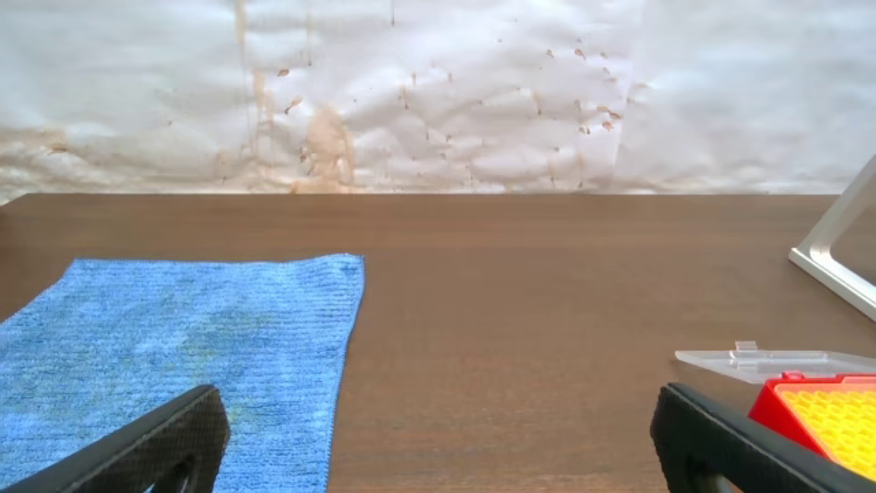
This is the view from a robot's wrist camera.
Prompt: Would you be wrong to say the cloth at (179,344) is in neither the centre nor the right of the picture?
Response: No.

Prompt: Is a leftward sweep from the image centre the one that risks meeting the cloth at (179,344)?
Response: Yes.

